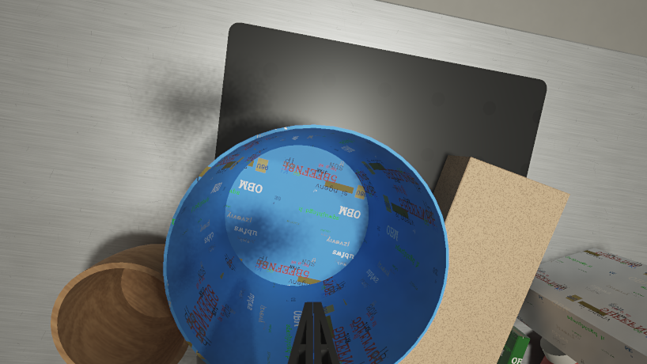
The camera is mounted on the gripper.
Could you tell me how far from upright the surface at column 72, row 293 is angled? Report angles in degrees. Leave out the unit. 1
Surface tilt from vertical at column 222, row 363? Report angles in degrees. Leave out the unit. 0
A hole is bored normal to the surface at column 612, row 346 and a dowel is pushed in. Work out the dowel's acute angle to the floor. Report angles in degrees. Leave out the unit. 0
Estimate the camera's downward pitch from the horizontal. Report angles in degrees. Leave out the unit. 80
